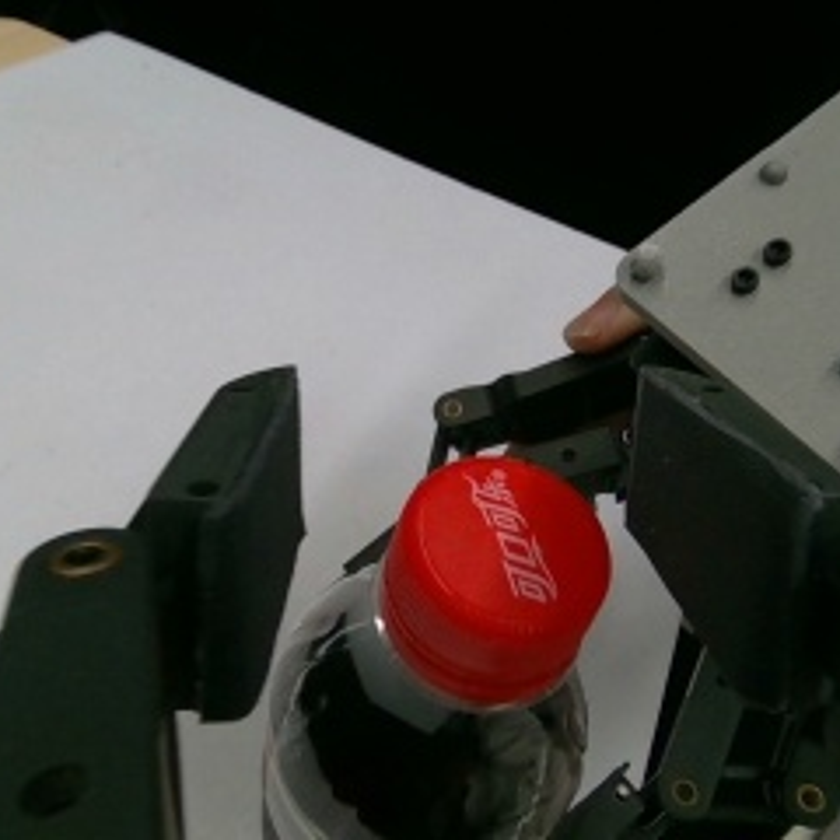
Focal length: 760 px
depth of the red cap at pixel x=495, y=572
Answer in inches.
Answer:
4.0 in
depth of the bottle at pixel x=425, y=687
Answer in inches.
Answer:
4.4 in
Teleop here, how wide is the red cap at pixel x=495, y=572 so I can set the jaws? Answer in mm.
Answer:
29 mm
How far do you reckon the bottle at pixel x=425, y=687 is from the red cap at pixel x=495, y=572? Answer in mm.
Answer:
23 mm
